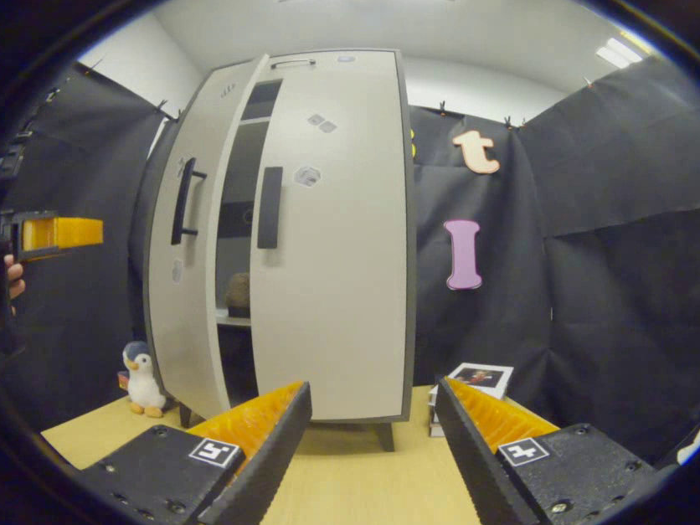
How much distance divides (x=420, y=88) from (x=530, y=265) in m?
1.149

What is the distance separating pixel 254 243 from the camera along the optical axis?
405 mm

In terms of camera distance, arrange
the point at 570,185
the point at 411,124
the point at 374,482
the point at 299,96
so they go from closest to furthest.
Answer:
the point at 374,482, the point at 299,96, the point at 570,185, the point at 411,124

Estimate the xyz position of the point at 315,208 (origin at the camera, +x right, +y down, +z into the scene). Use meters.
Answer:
(-0.056, -0.098, 0.423)

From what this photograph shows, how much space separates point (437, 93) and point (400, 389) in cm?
150.0

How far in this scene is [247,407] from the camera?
10.8cm

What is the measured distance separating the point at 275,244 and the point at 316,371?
0.237 metres

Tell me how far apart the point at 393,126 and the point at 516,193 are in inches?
32.97

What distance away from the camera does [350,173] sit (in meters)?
0.433

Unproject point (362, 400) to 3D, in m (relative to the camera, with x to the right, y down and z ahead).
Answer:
(0.017, 0.261, 0.394)

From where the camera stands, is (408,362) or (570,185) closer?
(408,362)

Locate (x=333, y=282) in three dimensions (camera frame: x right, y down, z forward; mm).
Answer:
(-25, 35, 415)

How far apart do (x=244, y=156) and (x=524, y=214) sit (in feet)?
3.547

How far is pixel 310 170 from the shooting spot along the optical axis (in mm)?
429

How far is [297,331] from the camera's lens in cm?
40.3

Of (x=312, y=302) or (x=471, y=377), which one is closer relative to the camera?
(x=312, y=302)

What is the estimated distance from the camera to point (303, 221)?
16.52 inches

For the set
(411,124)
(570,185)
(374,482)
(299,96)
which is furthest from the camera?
(411,124)

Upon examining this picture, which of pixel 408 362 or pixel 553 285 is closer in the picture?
pixel 408 362

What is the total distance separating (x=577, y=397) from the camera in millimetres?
650

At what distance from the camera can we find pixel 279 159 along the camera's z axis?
16.80 inches

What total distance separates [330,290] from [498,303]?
830mm

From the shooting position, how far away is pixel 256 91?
20.35 inches
